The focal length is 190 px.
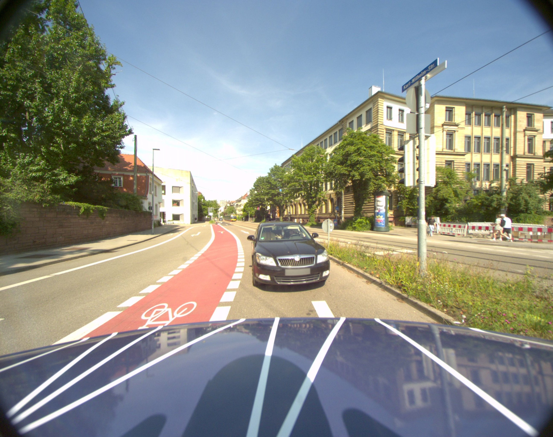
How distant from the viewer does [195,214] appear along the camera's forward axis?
211 ft

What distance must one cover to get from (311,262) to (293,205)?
53.9 metres

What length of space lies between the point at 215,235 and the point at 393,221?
25.3 metres

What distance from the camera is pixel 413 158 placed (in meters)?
4.32

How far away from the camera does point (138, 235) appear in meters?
18.8

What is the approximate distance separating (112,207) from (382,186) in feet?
86.6

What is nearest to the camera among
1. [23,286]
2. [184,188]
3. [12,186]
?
[23,286]

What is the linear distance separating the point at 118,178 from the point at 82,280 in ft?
88.3

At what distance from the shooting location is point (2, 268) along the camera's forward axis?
22.5 feet

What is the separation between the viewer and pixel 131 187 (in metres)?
26.6

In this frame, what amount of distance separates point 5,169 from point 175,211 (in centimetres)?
3842

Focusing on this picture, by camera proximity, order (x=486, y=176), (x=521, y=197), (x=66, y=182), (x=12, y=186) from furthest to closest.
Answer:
(x=486, y=176)
(x=521, y=197)
(x=66, y=182)
(x=12, y=186)

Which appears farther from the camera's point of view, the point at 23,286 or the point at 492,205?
the point at 492,205

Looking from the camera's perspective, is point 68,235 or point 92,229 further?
point 92,229

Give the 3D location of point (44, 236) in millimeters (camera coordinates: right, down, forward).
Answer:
(-11895, 814, 9895)

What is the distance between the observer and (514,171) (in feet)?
103

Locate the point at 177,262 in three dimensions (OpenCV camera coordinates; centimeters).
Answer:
(-404, 168, 783)

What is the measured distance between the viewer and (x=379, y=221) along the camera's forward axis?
70.0 feet

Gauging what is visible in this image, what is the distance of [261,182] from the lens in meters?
63.9

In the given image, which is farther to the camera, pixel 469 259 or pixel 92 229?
pixel 92 229

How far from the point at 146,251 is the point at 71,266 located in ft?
10.7

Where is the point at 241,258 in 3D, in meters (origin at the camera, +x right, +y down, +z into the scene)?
(-1.52, 1.59, 8.26)

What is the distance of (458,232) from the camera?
1860 cm
